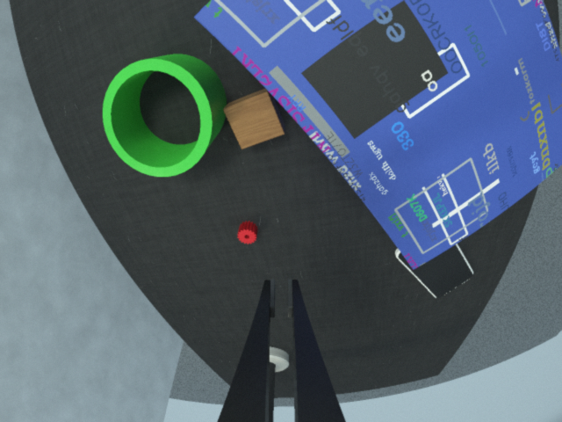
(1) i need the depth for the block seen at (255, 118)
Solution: 0.198 metres
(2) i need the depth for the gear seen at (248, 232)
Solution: 0.275 metres
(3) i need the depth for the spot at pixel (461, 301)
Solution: 0.371 metres
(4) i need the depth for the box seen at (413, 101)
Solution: 0.123 metres
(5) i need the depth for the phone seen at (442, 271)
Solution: 0.314 metres
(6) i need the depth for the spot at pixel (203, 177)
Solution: 0.255 metres
